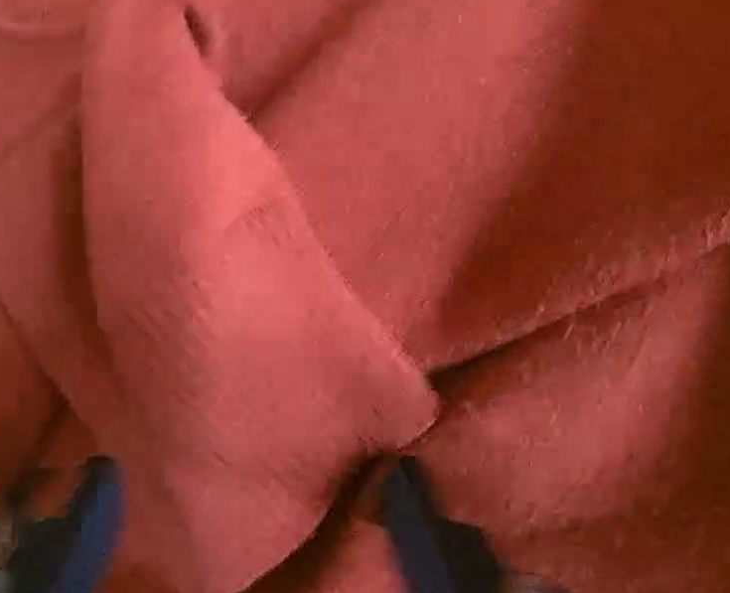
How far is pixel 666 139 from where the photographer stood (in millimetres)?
89

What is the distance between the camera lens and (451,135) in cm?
11.1

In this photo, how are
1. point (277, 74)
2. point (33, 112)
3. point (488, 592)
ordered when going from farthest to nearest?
point (33, 112)
point (277, 74)
point (488, 592)

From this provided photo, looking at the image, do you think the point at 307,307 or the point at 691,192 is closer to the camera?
the point at 691,192

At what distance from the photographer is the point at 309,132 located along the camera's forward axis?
0.411 ft

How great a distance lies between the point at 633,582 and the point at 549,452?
0.096 ft

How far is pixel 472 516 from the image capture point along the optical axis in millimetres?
108

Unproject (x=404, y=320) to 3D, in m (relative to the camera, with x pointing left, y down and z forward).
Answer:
(-0.008, 0.004, 0.117)

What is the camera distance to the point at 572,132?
10.1 cm

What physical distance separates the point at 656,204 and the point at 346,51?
0.231 feet

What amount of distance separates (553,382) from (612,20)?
64 millimetres

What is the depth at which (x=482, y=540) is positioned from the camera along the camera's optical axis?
9.2cm

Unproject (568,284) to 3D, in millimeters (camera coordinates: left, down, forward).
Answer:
(-33, -2, 96)

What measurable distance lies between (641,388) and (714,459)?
19 millimetres

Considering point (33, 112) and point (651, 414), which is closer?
point (651, 414)

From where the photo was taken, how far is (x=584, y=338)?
0.098m

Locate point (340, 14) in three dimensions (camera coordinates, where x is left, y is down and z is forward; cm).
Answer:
(0.4, -6.6, 13.3)

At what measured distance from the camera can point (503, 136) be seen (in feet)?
0.353

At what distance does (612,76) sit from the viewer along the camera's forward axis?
9.7 cm

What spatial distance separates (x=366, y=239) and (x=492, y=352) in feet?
0.105

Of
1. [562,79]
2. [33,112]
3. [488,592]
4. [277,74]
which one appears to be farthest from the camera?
[33,112]

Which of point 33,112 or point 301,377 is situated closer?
point 301,377

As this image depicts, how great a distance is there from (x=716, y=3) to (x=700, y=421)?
0.069 meters
